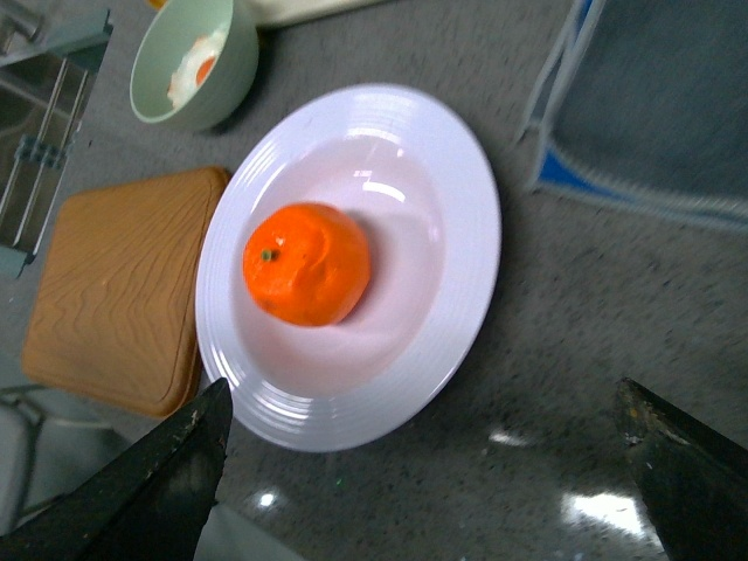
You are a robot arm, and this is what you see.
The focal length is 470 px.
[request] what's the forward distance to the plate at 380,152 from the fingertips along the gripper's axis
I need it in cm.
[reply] The plate: 21 centimeters.
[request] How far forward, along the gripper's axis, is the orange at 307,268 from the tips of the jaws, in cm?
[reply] 14 centimeters in the pointing direction.
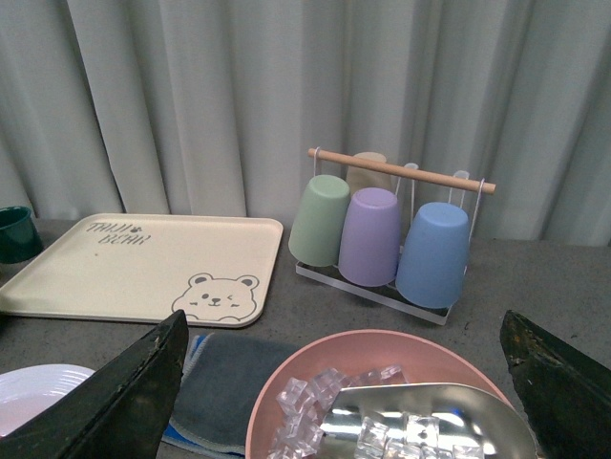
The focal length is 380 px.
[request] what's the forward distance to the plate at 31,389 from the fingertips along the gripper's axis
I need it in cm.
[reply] The plate at 31,389: 18 centimeters.
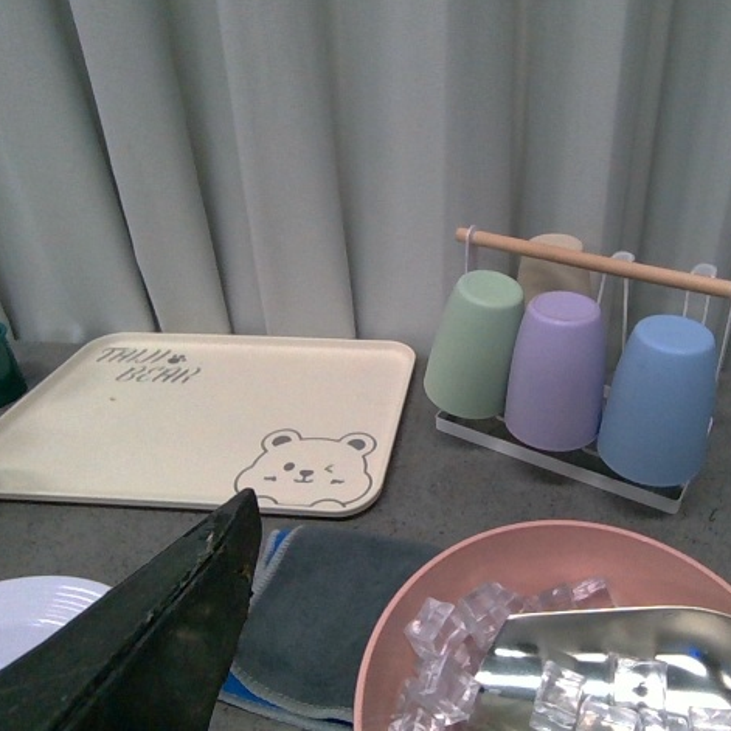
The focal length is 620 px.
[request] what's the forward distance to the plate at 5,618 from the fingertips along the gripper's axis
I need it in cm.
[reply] The plate at 5,618: 18 centimeters.
